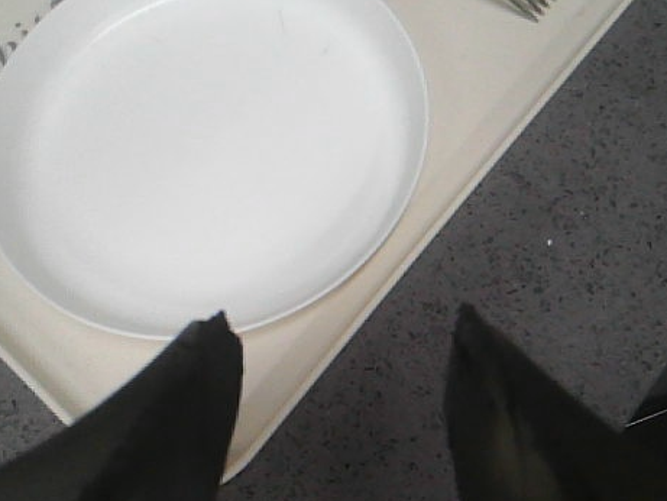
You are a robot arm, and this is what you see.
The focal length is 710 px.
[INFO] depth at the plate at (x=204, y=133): 12.0 inches
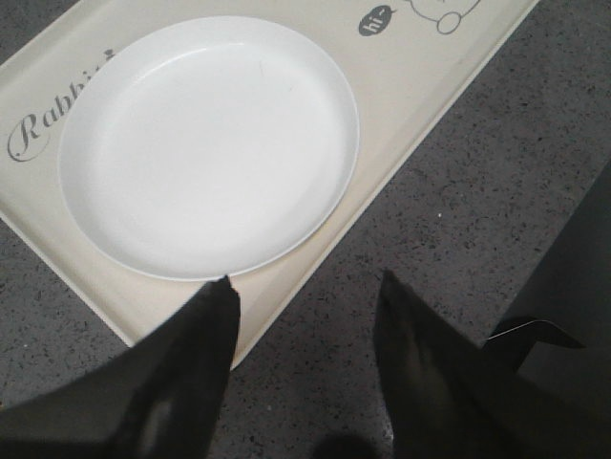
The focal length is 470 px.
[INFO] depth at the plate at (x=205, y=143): 12.0 inches
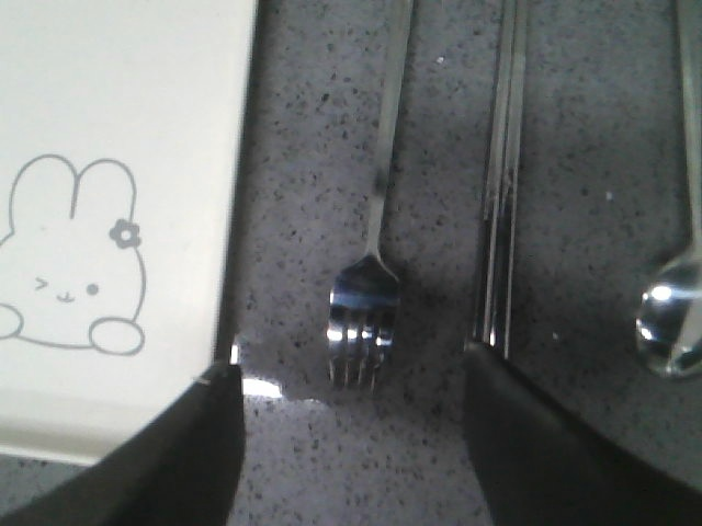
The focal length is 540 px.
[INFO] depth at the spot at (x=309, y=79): 8.2 inches
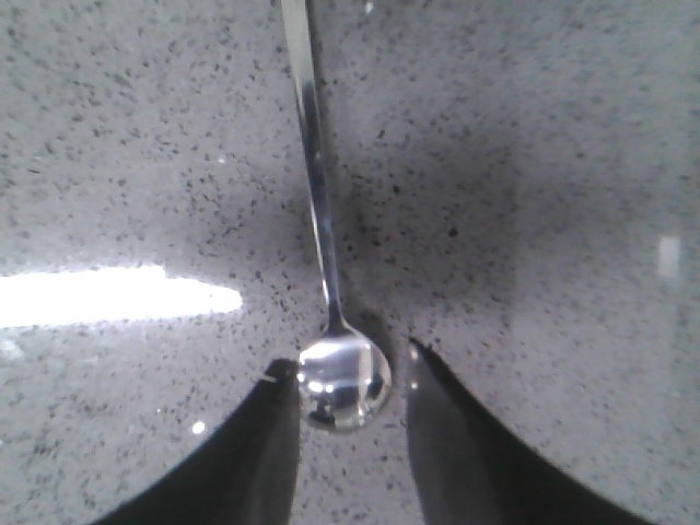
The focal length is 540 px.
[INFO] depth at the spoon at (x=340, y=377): 8.1 inches
